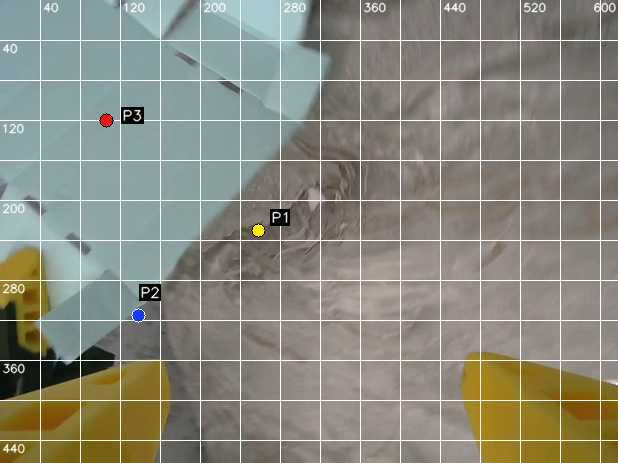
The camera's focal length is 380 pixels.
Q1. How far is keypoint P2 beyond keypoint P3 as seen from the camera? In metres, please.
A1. by 0.476 meters

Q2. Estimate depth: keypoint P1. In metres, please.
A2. Roughly 0.393 meters.

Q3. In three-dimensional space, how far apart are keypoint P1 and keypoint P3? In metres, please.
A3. roughly 0.179 meters

